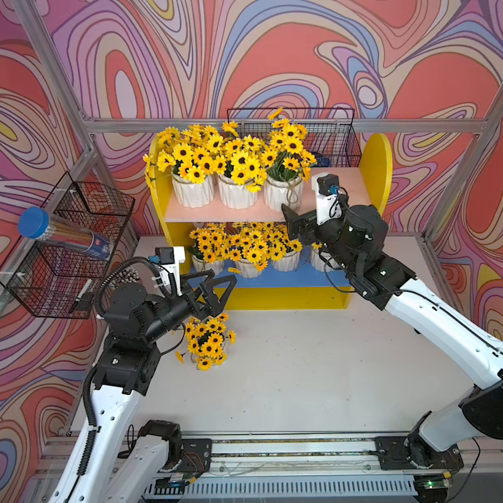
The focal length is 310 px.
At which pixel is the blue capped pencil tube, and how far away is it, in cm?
(63, 233), 67.4 cm
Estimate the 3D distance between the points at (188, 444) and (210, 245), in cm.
50.1
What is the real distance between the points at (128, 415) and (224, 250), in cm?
45.0
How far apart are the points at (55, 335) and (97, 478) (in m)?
0.540
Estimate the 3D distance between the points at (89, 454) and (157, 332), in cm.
19.3
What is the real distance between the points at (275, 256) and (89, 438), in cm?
56.9
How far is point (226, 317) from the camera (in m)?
0.856
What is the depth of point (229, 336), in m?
0.816
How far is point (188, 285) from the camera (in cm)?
60.1
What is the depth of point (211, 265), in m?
0.877
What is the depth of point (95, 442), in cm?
42.0
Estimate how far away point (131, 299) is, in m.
0.481
